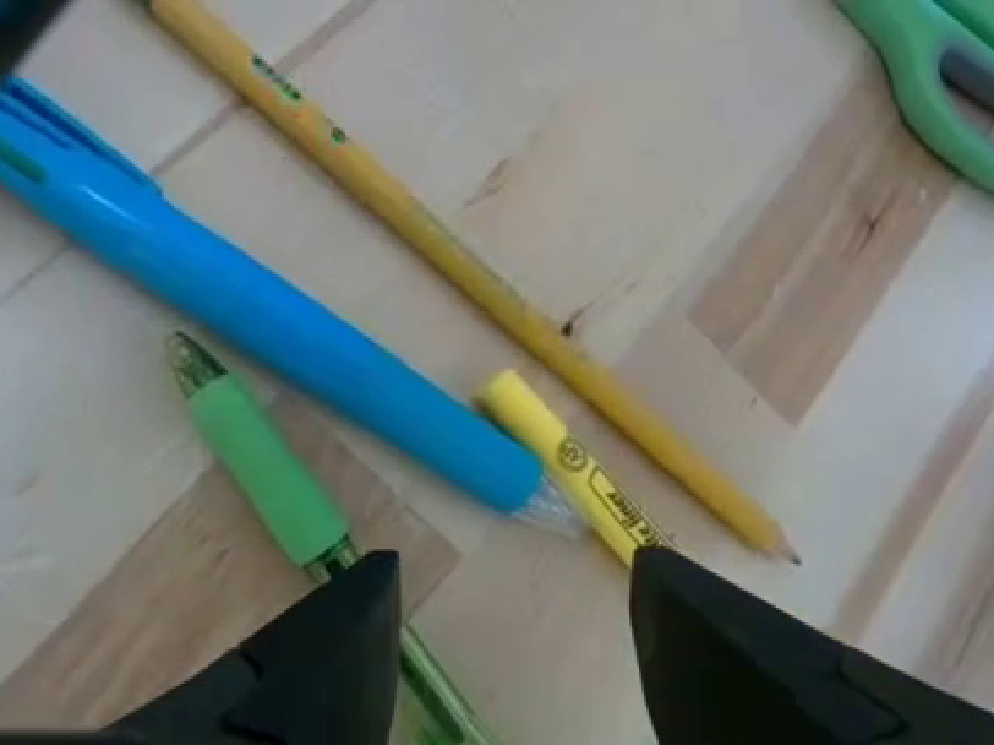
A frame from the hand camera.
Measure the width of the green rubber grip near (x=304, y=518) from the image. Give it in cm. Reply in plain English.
I'd estimate 1.0 cm.

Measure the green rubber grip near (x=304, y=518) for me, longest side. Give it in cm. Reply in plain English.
around 3.4 cm

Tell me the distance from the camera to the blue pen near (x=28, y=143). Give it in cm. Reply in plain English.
12.6 cm, roughly.

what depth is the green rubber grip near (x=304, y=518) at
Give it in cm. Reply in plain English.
I'd say 13.6 cm.

